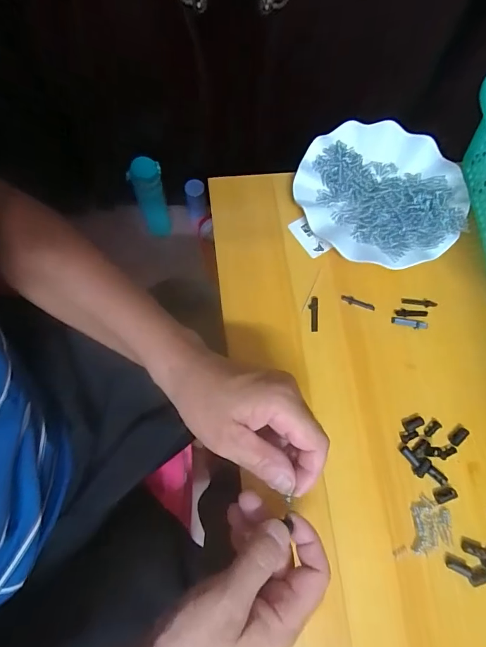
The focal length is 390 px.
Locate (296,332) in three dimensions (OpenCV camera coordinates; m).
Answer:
(0.054, 0.010, 0.398)

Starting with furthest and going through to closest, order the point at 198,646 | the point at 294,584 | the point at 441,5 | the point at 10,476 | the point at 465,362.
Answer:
the point at 441,5 > the point at 465,362 > the point at 10,476 > the point at 294,584 > the point at 198,646

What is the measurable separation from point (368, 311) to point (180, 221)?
71.8 centimetres

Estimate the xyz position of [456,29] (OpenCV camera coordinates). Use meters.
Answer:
(0.309, -0.426, 0.569)

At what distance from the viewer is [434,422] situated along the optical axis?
374 millimetres

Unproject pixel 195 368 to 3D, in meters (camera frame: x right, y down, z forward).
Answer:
(-0.035, 0.033, 0.288)

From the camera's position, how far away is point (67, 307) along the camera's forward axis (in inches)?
12.86

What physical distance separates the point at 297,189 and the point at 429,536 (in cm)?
35.9

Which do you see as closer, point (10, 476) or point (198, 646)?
point (198, 646)

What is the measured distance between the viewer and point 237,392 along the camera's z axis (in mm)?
271

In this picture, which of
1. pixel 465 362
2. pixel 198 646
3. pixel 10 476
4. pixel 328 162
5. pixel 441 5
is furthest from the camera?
pixel 441 5

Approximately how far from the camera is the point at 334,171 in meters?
0.439

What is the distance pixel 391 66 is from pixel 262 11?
23.2 cm

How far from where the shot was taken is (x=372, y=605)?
1.079 feet

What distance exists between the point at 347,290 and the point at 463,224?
0.144m

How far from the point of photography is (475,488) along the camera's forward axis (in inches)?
14.06

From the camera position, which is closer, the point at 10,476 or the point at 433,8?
the point at 10,476

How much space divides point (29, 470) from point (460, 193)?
51.4 cm

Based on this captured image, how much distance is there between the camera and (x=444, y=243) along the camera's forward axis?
0.412m

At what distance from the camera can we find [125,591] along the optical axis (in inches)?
16.74

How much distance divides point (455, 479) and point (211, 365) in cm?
25.2

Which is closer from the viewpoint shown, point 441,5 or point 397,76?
point 441,5

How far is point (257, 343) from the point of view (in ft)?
1.304
